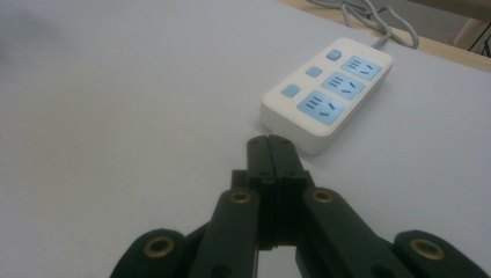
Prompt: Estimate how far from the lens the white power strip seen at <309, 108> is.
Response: In camera coordinates, the white power strip seen at <309, 108> has a depth of 8.7 inches.

